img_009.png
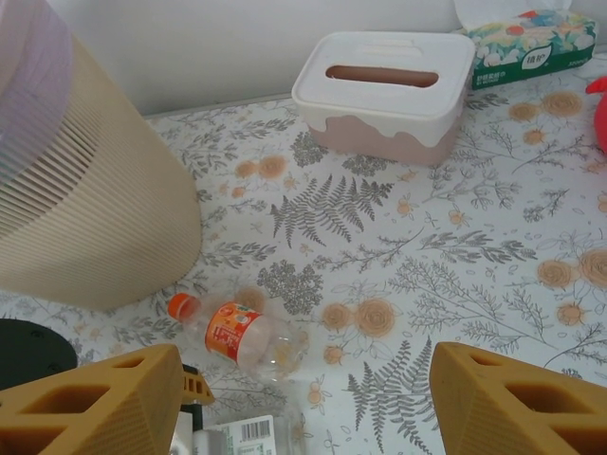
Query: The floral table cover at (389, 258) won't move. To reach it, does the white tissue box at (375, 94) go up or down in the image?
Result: Down.
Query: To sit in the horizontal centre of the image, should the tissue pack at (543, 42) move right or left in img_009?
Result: Left.
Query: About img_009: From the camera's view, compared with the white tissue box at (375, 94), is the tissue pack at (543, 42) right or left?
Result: Right.
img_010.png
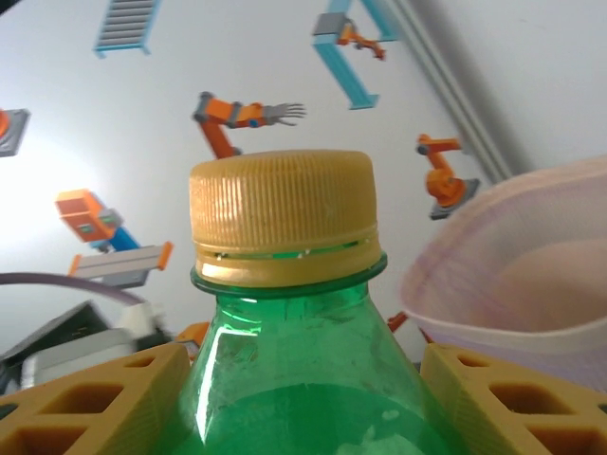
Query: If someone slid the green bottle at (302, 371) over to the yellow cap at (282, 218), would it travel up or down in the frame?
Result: Up.
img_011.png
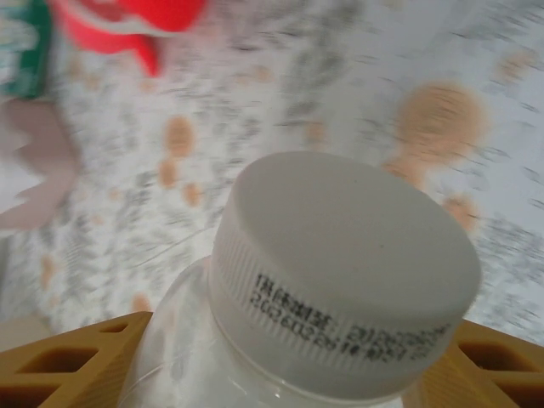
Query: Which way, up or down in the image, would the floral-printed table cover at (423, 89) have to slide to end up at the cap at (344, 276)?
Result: Down.
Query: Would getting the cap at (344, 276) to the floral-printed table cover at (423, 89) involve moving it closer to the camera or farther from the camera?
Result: Farther.
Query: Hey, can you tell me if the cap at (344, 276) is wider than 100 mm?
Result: No.
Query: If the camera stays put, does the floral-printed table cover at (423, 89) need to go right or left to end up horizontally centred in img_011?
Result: Left.
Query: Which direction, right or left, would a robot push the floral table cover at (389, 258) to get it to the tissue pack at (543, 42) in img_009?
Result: Right.
